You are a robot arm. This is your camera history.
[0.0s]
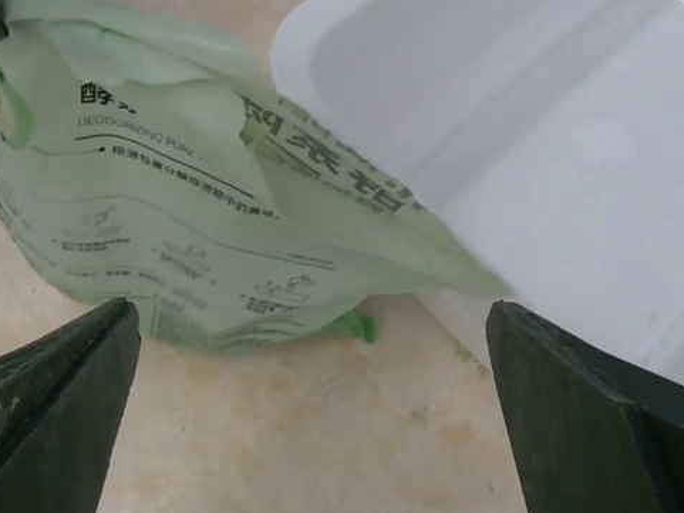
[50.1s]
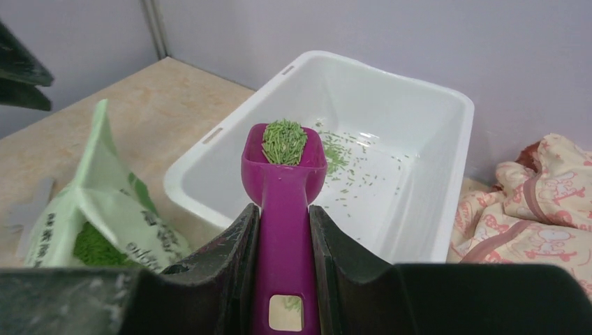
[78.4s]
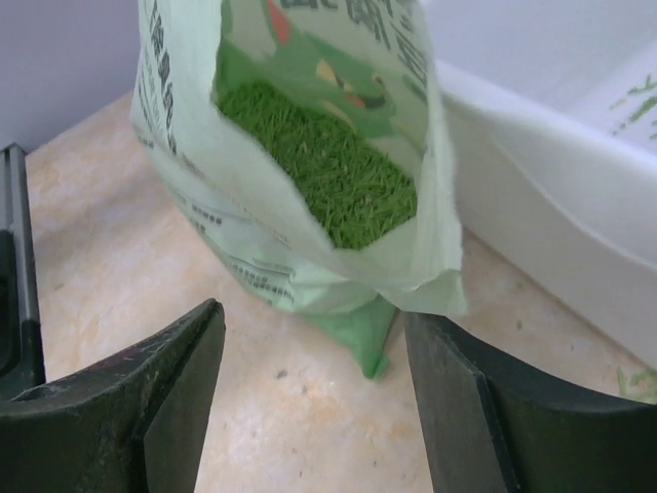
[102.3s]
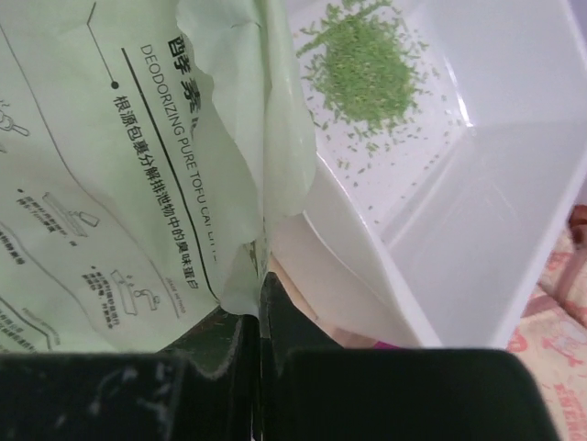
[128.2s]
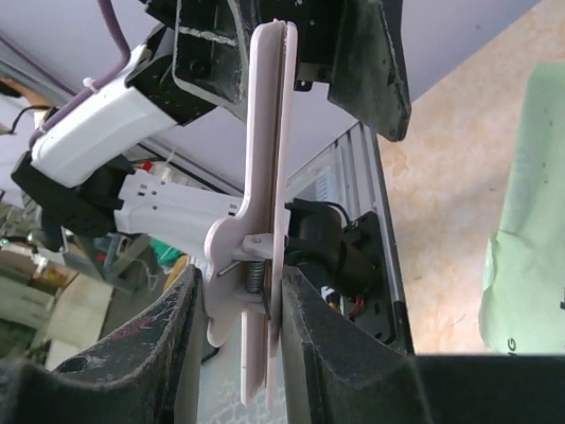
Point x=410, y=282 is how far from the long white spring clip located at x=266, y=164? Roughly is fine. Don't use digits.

forty-six centimetres

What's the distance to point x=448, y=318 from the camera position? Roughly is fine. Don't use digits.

forty-nine centimetres

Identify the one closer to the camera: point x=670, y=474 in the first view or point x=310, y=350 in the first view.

point x=670, y=474 in the first view

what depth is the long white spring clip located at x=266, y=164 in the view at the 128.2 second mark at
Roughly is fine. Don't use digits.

fourteen centimetres

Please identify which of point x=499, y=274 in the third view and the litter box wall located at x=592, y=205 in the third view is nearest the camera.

the litter box wall located at x=592, y=205 in the third view

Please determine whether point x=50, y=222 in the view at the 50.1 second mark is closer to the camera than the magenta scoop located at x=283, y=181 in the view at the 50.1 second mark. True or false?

false

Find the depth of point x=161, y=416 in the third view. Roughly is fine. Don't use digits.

nine centimetres

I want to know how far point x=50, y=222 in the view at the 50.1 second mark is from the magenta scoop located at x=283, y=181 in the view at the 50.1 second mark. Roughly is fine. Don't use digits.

twenty-four centimetres

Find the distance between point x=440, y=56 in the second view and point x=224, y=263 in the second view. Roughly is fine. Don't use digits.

fifty-five centimetres

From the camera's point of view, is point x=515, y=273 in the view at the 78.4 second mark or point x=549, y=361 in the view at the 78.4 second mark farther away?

point x=515, y=273 in the view at the 78.4 second mark

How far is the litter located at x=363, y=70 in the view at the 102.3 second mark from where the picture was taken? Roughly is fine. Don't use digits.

forty-four centimetres

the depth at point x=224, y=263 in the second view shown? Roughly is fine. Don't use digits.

eight centimetres

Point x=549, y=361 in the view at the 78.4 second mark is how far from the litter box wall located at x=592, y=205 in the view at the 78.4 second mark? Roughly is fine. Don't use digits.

twelve centimetres

